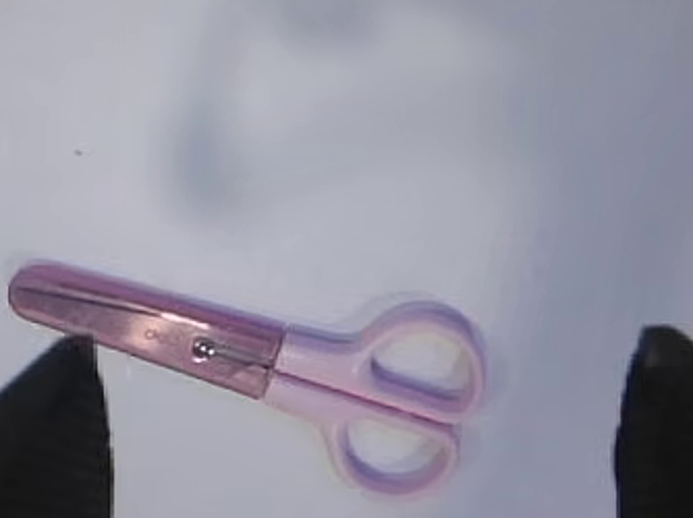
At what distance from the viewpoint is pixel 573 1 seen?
0.784ft

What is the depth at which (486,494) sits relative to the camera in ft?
0.925

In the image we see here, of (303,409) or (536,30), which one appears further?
(303,409)

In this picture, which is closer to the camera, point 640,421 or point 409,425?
point 640,421

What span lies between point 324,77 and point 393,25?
0.021 meters

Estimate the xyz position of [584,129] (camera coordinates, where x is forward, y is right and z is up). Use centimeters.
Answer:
(24.9, 5.9, 3.2)

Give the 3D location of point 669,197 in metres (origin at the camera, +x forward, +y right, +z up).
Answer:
(0.255, 0.081, 0.015)

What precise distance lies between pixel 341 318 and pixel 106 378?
63 millimetres

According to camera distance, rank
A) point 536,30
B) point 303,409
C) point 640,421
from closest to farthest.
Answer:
point 640,421, point 536,30, point 303,409

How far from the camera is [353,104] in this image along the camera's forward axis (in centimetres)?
24.8

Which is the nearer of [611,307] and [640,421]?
[640,421]

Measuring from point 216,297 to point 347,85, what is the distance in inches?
2.53

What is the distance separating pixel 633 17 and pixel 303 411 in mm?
129

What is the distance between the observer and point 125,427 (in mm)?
276

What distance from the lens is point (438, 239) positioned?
25.9cm

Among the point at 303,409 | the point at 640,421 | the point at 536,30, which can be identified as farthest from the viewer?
the point at 303,409

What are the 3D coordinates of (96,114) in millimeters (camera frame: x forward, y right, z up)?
(249, -61, 35)

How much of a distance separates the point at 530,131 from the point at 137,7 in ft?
0.329

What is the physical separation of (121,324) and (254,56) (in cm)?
7.6

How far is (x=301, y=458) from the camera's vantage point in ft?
0.915

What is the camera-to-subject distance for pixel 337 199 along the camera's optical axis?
25.6 cm

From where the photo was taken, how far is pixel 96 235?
25.9 centimetres

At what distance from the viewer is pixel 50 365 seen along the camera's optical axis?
0.109 meters
